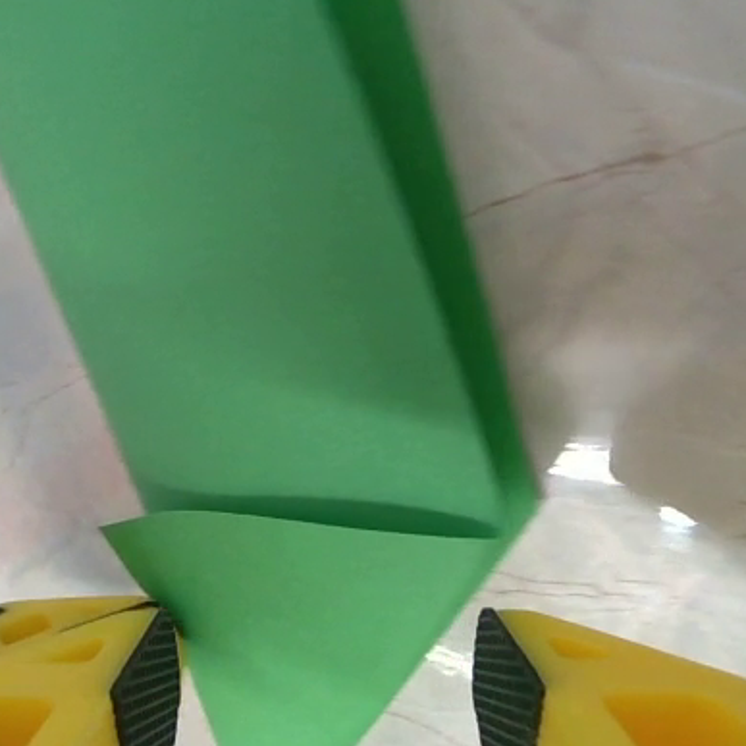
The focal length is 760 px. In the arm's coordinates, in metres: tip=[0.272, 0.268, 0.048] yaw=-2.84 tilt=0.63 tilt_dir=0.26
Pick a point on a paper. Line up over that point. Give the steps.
Paper: at (191, 72)
Going straight down, the gripper lands at: (453, 512)
Offset right in the image ≈ -0.046 m
Offset up in the image ≈ 0.064 m
Image right, in the arm's axes = (cos(yaw), sin(yaw)) = (cos(-2.84), sin(-2.84)) = (-0.955, -0.297)
Image up, in the arm's axes = (-sin(yaw), cos(yaw)) = (0.297, -0.955)
Move = offset right * image right + offset up * image up = -0.046 * (-0.955, -0.297) + 0.064 * (0.297, -0.955) = (0.063, -0.047) m
Goal = tip + move = (0.272, 0.268) + (0.063, -0.047) = (0.335, 0.221) m
Length of the move = sqrt(0.063^2 + (-0.047)^2) = 0.079 m
Lined up before moving (within 0.02 m)? 0.079 >= 0.02, so no
